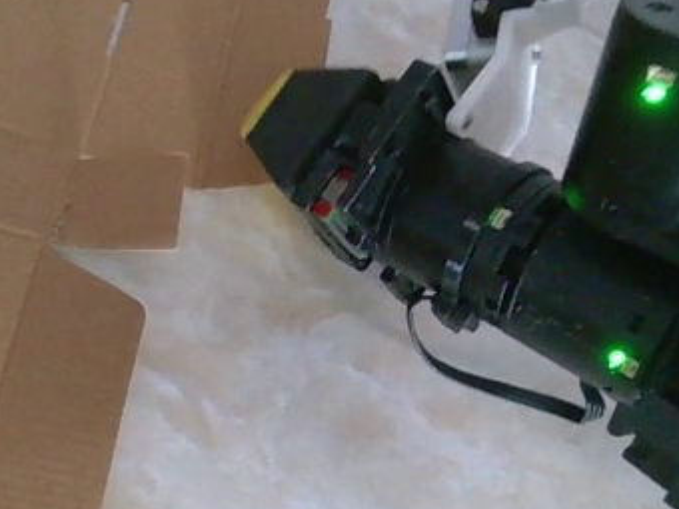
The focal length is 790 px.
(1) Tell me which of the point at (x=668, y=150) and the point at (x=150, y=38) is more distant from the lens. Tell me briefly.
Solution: The point at (x=150, y=38) is further.
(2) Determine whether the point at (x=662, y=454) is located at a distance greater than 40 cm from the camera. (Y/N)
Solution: N
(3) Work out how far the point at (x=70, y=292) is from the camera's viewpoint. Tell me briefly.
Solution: That's 31.0 cm.
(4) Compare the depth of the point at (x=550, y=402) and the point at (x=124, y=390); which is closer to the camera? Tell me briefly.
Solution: The point at (x=124, y=390) sits closer.
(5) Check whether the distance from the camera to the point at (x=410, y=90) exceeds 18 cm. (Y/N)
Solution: Y
